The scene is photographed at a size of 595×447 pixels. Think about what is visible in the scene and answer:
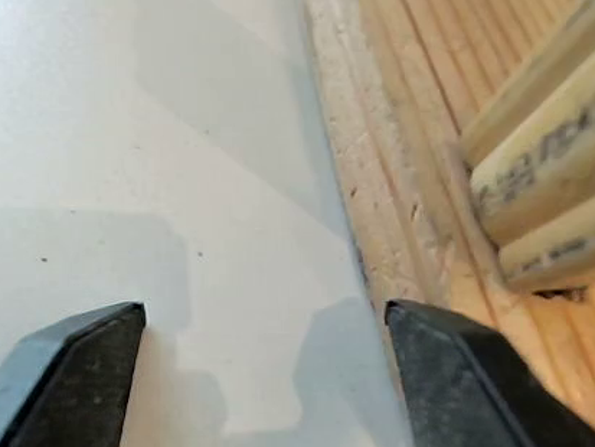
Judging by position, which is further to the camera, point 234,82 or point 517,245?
point 234,82

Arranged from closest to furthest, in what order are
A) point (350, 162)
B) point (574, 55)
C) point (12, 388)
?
point (12, 388), point (574, 55), point (350, 162)

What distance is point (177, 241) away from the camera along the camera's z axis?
0.114 m

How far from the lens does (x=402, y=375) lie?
90 millimetres

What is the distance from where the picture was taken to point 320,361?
0.109 m

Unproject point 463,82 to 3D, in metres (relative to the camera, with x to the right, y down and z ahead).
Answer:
(0.049, -0.041, 0.141)

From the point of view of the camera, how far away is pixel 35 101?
12.2 cm

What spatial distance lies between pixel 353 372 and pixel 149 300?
0.055 meters

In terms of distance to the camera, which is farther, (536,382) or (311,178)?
(311,178)

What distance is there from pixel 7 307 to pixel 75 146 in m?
0.046

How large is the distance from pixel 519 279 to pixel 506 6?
0.113 m

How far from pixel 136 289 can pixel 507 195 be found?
0.299 feet

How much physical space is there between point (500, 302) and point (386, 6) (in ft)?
0.321

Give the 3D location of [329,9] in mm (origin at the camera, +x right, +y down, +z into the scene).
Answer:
(10, -65, 147)

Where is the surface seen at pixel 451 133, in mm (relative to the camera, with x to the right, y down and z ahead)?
(42, -24, 127)

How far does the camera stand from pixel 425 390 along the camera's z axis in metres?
0.079

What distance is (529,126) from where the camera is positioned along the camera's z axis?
0.099 meters

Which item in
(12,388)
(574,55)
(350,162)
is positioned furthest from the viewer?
(350,162)

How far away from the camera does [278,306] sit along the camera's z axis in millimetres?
113

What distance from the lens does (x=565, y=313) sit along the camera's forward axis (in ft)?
0.360

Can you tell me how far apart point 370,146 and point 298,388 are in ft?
0.216

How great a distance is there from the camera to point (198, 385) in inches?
3.86

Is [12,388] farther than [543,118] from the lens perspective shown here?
No
